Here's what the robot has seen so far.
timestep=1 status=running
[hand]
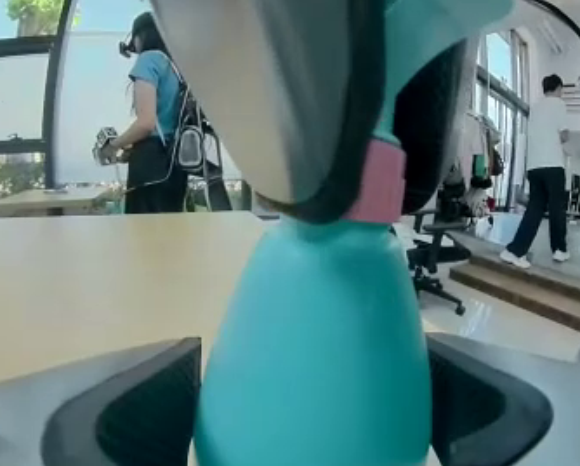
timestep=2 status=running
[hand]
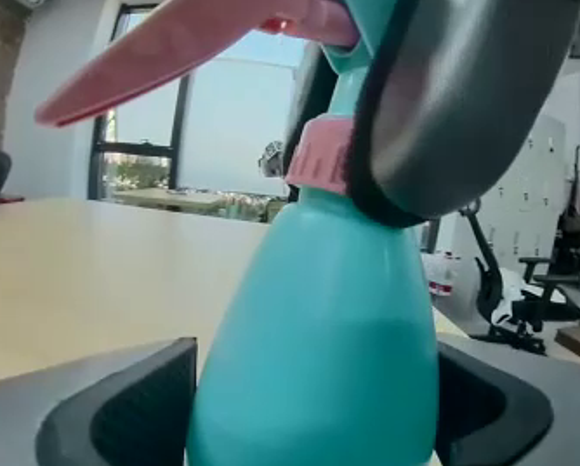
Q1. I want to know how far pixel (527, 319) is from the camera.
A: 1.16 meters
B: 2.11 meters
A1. A

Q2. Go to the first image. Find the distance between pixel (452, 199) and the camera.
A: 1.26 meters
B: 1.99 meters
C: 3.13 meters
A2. C

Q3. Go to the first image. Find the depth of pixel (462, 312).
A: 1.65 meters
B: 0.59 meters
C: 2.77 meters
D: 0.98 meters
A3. A

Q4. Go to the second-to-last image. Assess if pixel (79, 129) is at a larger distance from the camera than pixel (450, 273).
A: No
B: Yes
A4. A

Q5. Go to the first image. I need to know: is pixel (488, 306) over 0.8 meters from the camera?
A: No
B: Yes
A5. B

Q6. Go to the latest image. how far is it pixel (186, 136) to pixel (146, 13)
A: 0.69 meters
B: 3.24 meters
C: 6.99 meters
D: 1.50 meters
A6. D

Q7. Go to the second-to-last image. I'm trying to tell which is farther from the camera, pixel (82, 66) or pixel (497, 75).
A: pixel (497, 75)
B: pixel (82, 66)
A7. A

